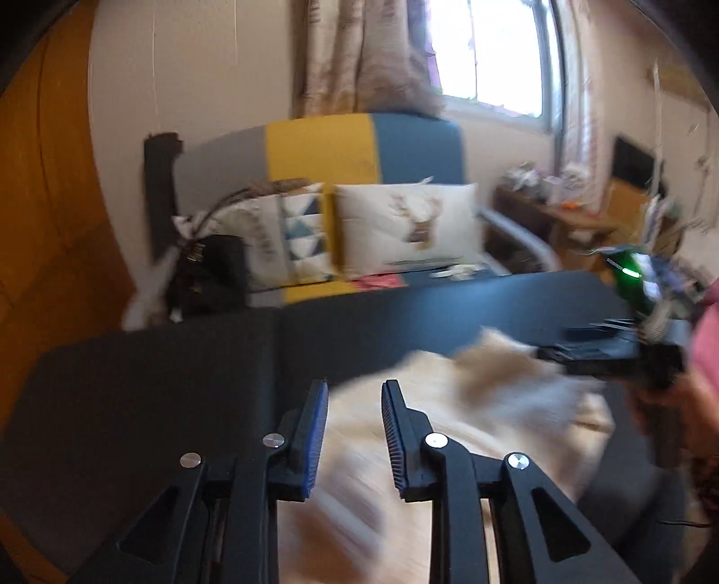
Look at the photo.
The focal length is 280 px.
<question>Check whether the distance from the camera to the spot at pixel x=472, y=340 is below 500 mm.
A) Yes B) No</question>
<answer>A</answer>
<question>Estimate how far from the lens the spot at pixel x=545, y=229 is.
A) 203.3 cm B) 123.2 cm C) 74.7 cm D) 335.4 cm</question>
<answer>B</answer>
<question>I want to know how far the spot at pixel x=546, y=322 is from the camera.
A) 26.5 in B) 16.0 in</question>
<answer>B</answer>
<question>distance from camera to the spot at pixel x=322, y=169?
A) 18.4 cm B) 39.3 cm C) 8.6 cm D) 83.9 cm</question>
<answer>D</answer>
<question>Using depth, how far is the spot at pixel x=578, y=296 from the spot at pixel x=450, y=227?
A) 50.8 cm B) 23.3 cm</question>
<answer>A</answer>
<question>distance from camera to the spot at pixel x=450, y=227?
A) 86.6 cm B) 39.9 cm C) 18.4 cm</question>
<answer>A</answer>
